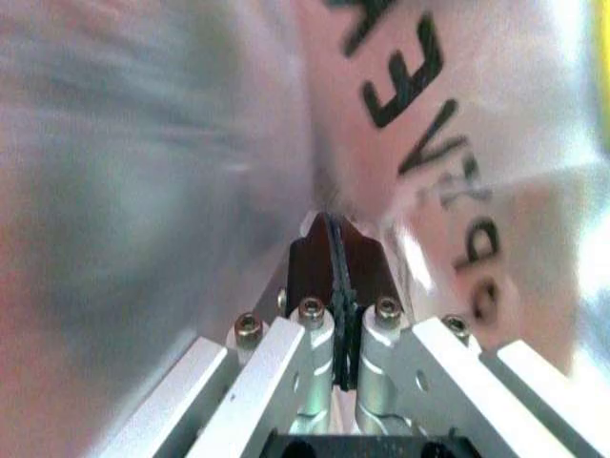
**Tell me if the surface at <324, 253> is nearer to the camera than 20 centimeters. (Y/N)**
Y

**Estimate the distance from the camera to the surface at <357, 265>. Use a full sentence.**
The distance between the lens and the surface at <357, 265> is 11.2 centimeters.

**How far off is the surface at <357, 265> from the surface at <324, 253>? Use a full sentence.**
The distance from the surface at <324, 253> to the surface at <357, 265> is 1.3 centimeters.

